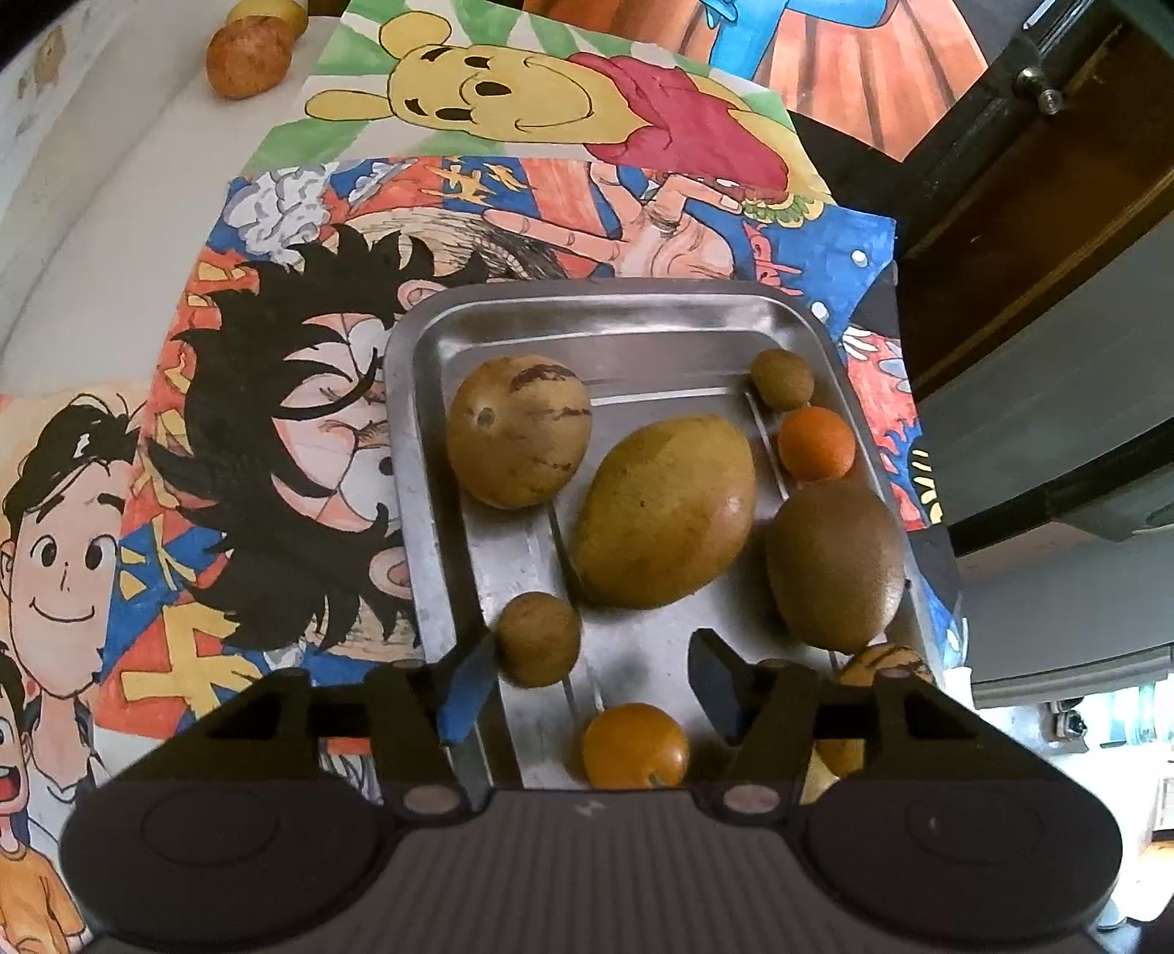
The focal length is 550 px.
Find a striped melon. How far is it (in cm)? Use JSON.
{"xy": [517, 430], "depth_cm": 15.7}
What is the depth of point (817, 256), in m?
0.252
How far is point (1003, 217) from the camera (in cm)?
54.9
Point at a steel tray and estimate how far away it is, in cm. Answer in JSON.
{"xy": [587, 296], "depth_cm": 21.2}
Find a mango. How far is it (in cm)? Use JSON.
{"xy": [664, 509], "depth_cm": 15.3}
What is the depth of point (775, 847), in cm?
5.0
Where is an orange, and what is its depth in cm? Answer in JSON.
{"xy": [634, 744], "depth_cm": 14.3}
